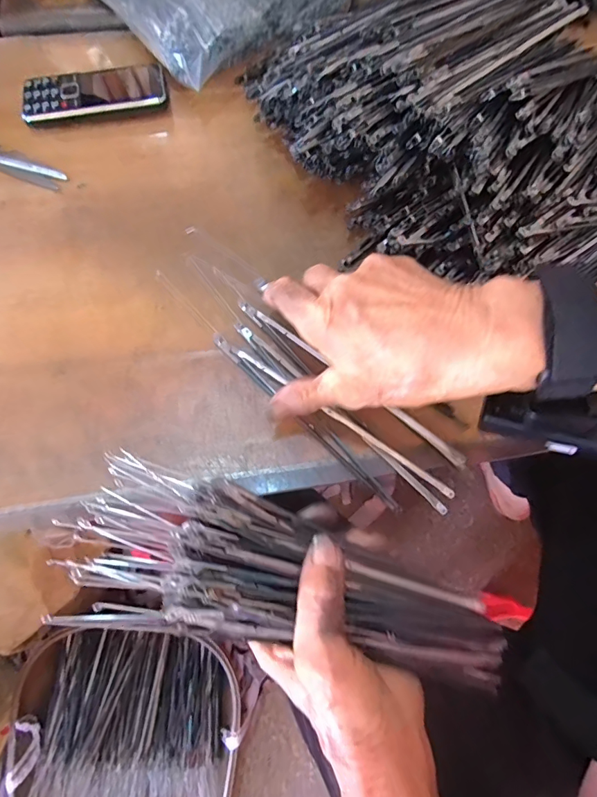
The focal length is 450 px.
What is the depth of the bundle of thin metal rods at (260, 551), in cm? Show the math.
Edge pixels: (64, 525), (506, 648)
Real size: about 26.1 cm
Size in the image = sqrt((506 - 64)^2 + (648 - 525)^2) = 459 px
Depth = focal length * real size / size in the image = 450 * 26.1 / 459 = 25.6 cm
